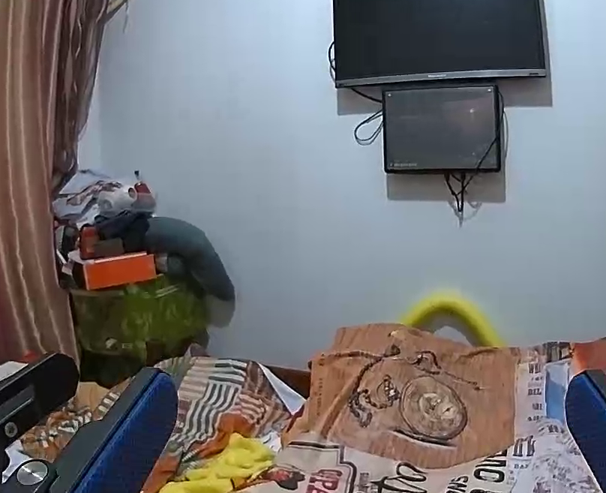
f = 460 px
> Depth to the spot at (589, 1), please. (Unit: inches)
46.7in.
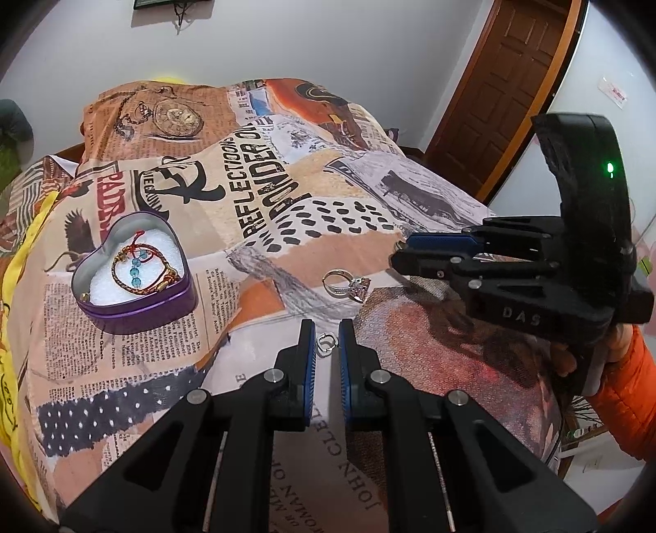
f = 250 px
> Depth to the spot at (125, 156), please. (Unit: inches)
12.5in.
